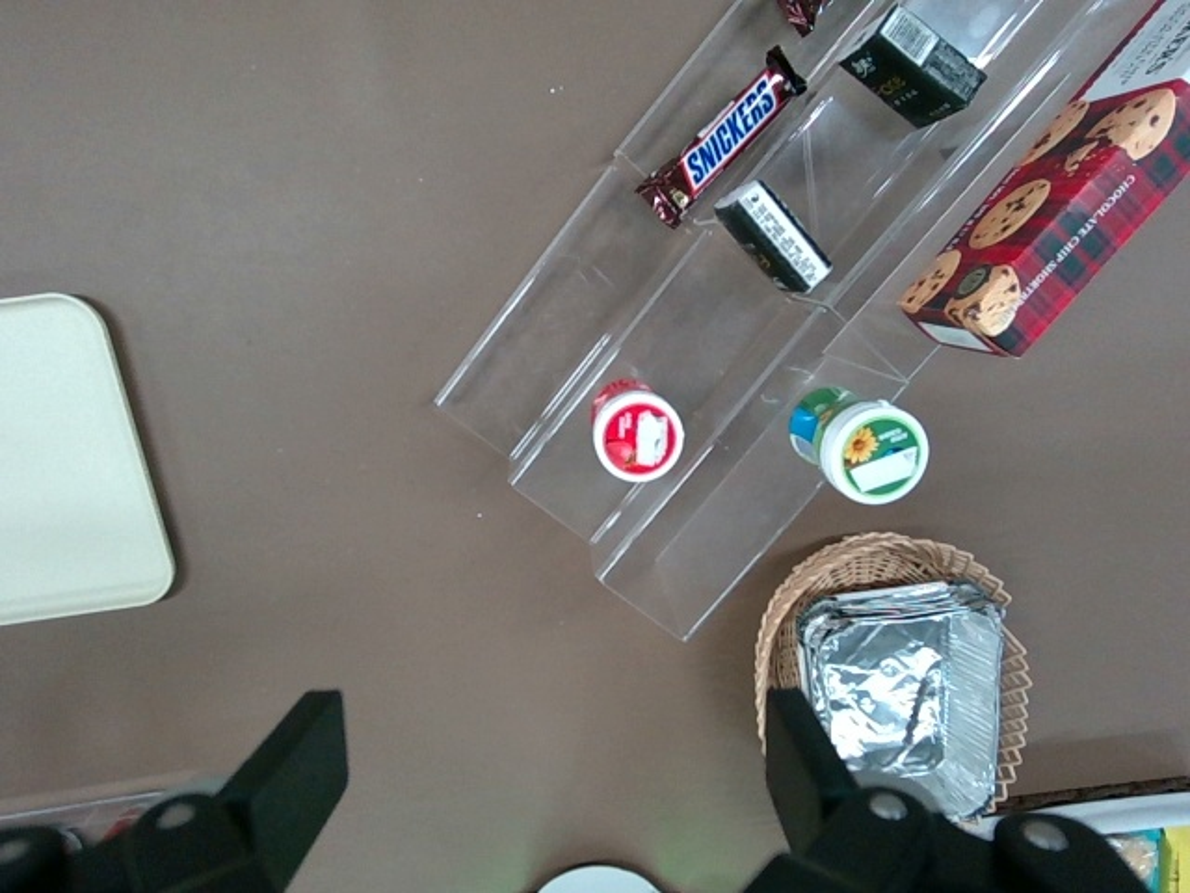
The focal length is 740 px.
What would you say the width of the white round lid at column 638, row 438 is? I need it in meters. 0.048m
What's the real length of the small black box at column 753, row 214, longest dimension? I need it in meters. 0.070m
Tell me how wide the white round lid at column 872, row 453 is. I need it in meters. 0.054m
